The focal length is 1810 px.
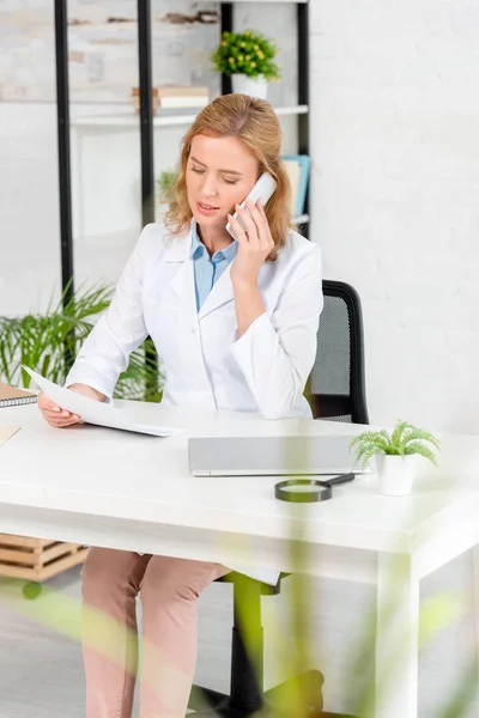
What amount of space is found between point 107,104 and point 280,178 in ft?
7.36

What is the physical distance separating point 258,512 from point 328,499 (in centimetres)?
12

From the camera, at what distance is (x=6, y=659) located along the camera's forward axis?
4.02m

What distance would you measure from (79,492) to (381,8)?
3.83 metres

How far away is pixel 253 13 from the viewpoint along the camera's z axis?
6.16m

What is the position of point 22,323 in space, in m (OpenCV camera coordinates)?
(-0.54, -0.09, 4.50)

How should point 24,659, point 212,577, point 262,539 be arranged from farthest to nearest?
point 24,659 → point 212,577 → point 262,539

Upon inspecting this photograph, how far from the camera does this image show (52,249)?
5241 millimetres

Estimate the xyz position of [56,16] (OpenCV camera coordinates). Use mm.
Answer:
(-506, -951, 5015)

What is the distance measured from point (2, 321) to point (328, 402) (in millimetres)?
1415

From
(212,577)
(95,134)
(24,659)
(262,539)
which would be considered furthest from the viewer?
(95,134)

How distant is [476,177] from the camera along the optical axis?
5.81 m

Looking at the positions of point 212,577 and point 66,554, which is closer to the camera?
point 212,577

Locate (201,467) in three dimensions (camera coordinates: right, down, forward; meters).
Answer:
(-0.05, 0.14, 2.38)

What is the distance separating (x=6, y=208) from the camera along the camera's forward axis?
505 cm

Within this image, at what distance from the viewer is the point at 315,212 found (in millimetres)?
6229

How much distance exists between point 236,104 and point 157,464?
2.95ft

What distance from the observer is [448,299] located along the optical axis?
5997 millimetres

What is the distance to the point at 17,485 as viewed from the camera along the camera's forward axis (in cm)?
236

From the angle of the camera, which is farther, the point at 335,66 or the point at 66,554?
the point at 335,66

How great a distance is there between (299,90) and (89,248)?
1.14 m

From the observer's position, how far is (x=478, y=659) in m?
0.62

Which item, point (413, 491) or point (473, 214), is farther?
point (473, 214)
